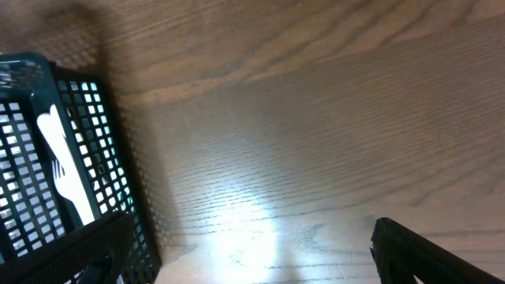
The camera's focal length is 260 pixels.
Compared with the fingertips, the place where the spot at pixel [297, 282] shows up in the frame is lower.
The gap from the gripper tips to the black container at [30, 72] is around 11 inches.
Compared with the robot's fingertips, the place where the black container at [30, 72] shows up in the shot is higher.
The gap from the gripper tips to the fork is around 13 inches.
